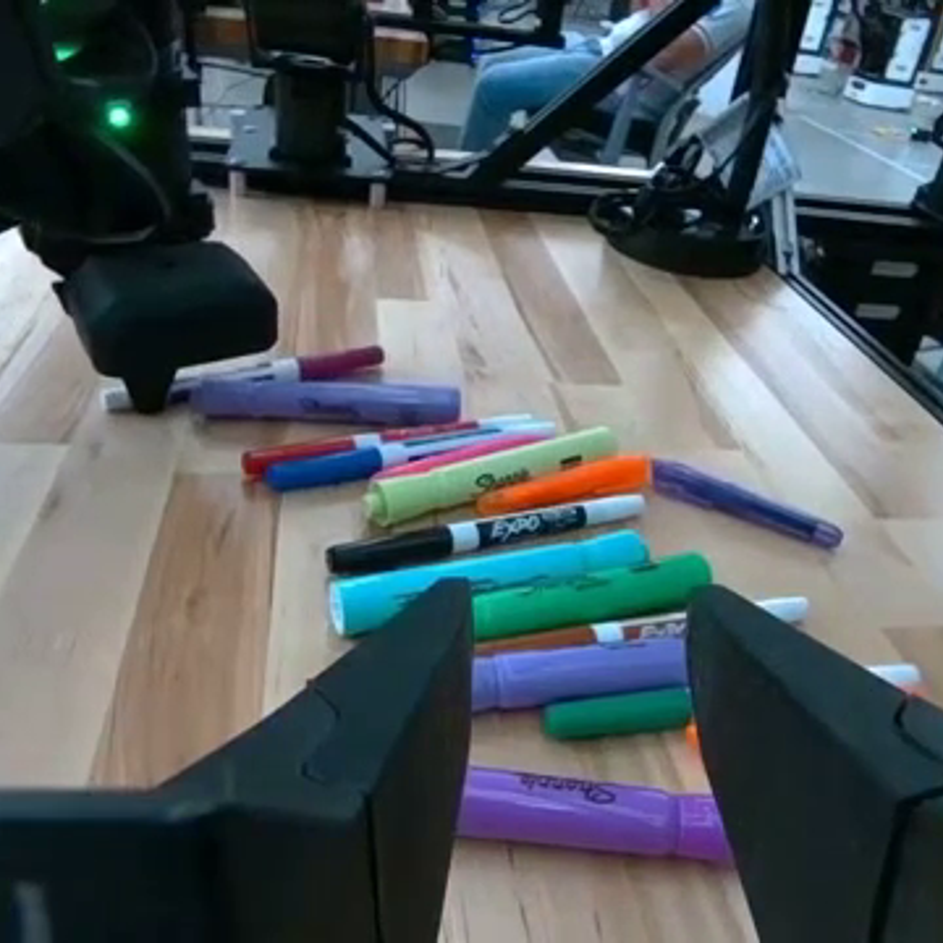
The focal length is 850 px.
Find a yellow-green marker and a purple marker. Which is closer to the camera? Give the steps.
Yellow-green marker: at (412, 496), depth ≈ 34.6 cm
Purple marker: at (522, 808), depth ≈ 23.0 cm
Depths: 23.0 < 34.6
Closer to the camera: purple marker
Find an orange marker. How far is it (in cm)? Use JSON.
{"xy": [614, 475], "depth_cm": 38.3}
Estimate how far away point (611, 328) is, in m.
0.546
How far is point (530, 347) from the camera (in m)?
0.506
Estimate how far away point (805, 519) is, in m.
0.375
